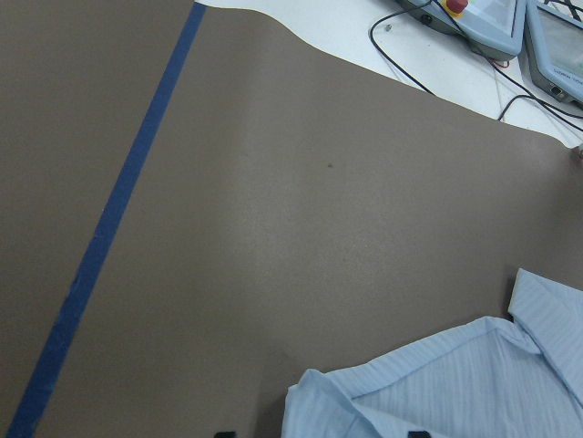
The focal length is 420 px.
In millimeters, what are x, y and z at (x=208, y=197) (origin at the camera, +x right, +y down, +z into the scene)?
(-50, -14, 251)

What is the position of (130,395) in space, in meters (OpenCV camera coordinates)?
(-0.072, 0.078, 0.190)

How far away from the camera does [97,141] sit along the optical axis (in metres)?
0.244

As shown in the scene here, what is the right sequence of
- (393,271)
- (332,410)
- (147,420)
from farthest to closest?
(393,271) → (332,410) → (147,420)

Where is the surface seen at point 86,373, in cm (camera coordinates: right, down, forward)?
(-9.1, 6.8, 18.8)

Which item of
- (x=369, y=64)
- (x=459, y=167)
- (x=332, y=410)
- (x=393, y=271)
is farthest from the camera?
(x=369, y=64)

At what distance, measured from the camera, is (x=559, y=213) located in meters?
0.357

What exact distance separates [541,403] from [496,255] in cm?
10.1

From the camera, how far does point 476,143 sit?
364 millimetres

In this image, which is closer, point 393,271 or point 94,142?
point 94,142

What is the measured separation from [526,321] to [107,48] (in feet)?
1.091

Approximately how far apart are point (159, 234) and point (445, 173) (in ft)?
0.730

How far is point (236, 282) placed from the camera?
0.761 feet

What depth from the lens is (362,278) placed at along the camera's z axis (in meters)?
0.261

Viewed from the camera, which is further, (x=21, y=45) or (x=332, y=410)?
(x=21, y=45)

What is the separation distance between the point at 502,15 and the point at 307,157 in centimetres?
57.0

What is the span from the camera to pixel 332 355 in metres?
0.231

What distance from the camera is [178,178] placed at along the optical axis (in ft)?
0.822

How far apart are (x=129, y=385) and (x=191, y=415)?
31mm

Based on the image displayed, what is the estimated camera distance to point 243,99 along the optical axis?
29.7 centimetres

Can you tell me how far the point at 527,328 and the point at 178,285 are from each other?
0.227 meters

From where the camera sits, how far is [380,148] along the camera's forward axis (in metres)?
0.321

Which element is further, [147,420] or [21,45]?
[21,45]
